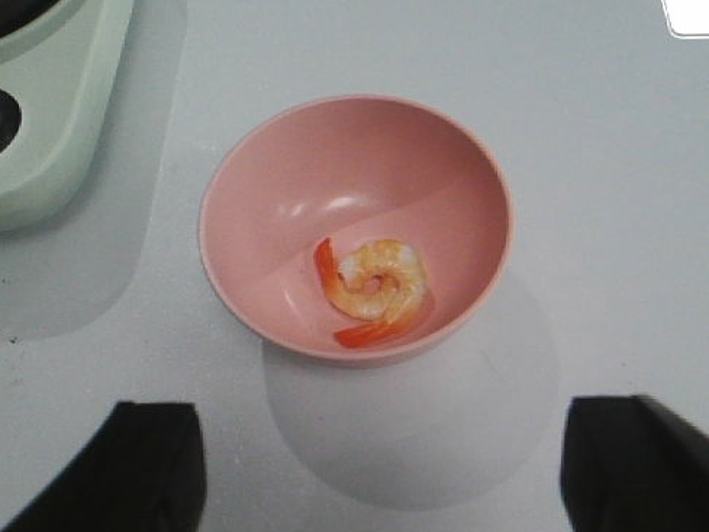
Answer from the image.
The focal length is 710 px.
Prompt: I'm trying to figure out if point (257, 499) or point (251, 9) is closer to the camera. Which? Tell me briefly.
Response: Point (257, 499), it seems.

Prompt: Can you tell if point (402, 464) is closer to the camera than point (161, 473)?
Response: No

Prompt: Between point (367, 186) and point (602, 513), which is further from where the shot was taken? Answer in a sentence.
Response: Point (367, 186) lies farther out.

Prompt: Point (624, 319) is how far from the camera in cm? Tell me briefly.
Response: Around 34.1 centimeters.

